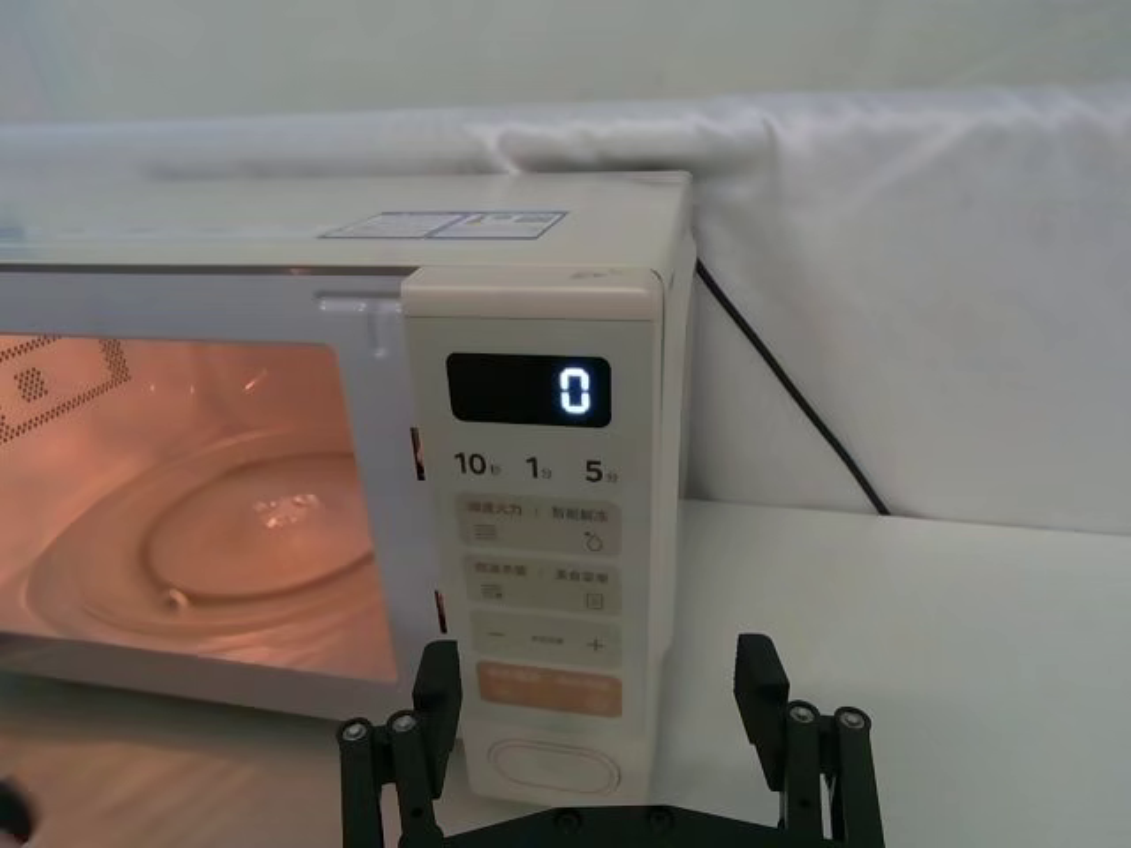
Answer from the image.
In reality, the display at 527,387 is 2.3cm wide.
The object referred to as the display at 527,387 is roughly 5.2cm long.
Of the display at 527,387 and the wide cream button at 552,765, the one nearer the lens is the display.
